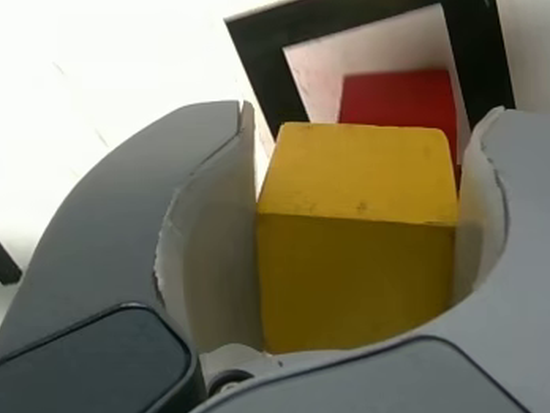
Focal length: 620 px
Measured from the camera, the closer of the spot at x=35, y=105 and the spot at x=165, y=386 is the spot at x=165, y=386.
The straight-line distance between the spot at x=180, y=49 and the spot at x=135, y=76 is 2.5 centimetres.
In this photo, of the spot at x=522, y=26 and the spot at x=362, y=257, the more distant one is the spot at x=522, y=26.
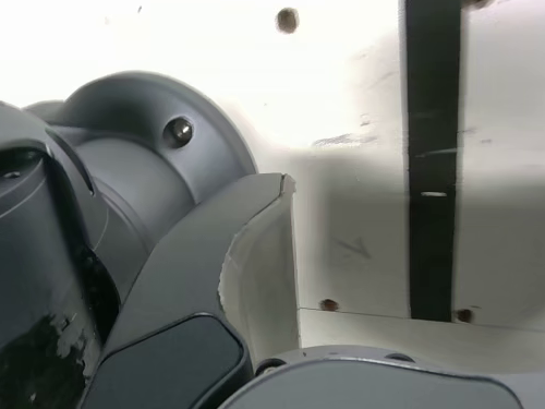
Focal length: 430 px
The straight-line distance between the spot at x=183, y=117 and the spot at x=323, y=110 is 5.6 centimetres.
In this photo, of the spot at x=421, y=385 and the spot at x=390, y=295, the more distant one is the spot at x=390, y=295.
